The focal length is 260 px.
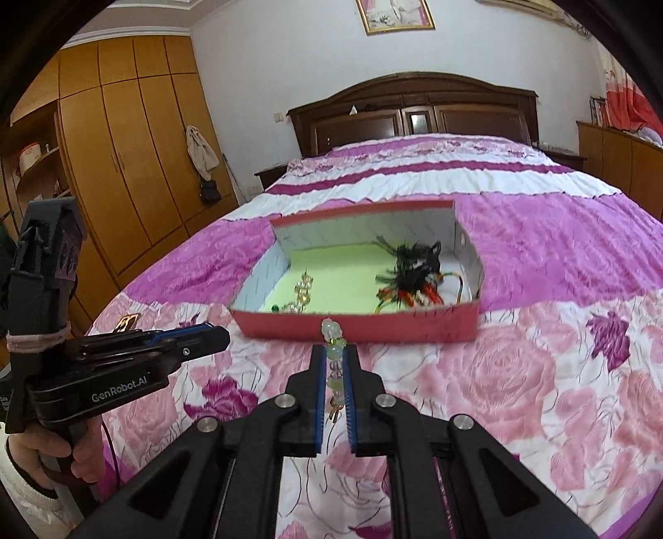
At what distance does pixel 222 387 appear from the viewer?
0.240 m

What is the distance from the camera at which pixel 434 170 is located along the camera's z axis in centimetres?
76.2

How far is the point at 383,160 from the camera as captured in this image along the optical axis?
112.6cm

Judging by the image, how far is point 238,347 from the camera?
287 mm

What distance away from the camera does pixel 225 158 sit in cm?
219.9

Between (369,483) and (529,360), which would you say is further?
(529,360)

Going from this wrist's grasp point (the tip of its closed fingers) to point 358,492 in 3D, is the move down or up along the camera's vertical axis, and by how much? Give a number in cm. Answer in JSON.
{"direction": "down", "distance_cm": 10.4}

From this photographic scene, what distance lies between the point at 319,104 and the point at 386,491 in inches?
88.10

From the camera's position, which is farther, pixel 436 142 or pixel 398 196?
pixel 436 142

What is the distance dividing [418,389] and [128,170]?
2.140 meters

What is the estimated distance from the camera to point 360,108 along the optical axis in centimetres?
161.9

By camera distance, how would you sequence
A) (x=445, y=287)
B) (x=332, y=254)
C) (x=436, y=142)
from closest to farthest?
(x=445, y=287)
(x=332, y=254)
(x=436, y=142)

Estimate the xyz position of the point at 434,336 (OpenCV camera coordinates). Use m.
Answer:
(0.097, 0.046, 0.224)

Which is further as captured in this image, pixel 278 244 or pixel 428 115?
pixel 428 115

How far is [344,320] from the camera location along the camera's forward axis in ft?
0.764

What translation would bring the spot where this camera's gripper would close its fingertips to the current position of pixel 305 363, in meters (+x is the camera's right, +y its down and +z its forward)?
(-0.028, 0.040, 0.119)

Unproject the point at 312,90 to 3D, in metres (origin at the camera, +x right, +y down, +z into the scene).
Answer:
(-0.167, -1.627, 1.629)

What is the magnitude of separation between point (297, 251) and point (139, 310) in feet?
1.200

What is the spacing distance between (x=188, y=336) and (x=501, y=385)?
0.784ft

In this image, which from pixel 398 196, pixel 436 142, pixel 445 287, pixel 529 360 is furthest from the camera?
pixel 436 142

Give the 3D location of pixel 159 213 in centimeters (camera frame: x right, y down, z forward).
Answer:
(-138.2, -59.8, 163.0)

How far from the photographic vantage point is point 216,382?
9.71 inches

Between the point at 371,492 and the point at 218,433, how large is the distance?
0.133m

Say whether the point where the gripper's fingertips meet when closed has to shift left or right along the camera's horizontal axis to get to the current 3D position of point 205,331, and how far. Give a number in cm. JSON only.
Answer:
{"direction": "left", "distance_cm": 8.8}

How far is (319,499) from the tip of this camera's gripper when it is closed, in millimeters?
114

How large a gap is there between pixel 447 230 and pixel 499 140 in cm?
149.3

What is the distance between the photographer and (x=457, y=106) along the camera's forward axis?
4.394 ft
